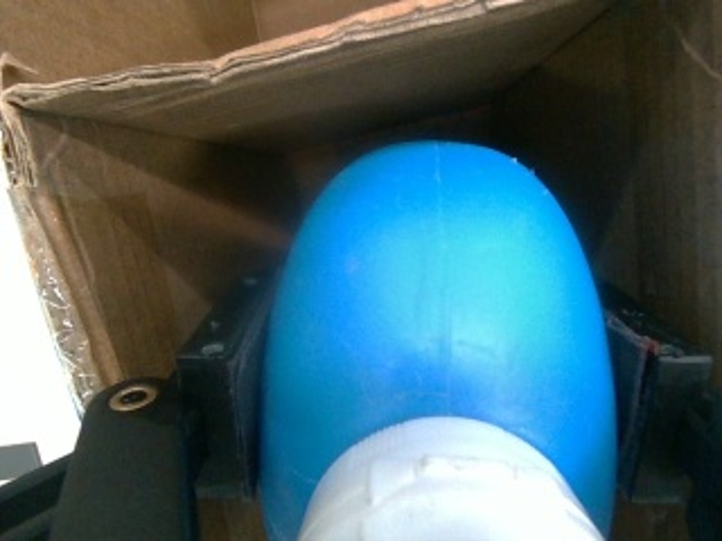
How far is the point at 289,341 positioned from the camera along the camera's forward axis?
7.5cm

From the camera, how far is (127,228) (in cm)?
9.1

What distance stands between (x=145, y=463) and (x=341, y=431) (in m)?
0.025

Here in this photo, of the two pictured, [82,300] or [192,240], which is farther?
[192,240]

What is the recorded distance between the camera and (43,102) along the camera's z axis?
6.8 centimetres

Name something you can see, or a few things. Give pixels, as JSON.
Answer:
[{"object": "open cardboard box", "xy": [174, 260]}]

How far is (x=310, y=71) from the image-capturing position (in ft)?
0.211

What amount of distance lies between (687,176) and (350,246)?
5.6cm

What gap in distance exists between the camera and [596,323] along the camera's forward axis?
7.5 centimetres

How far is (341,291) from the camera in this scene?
0.073m

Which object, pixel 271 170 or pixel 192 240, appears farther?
pixel 271 170

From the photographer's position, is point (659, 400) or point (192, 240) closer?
point (659, 400)

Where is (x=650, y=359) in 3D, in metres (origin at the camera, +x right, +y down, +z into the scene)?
(0.042, 0.013, 0.070)

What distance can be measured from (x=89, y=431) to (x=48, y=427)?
10.93 inches

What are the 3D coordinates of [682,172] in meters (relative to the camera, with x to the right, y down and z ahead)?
(0.053, -0.016, 0.079)

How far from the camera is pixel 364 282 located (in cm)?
7.2

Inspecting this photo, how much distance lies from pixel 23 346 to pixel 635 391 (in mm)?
310

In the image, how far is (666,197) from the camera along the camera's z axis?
85 mm
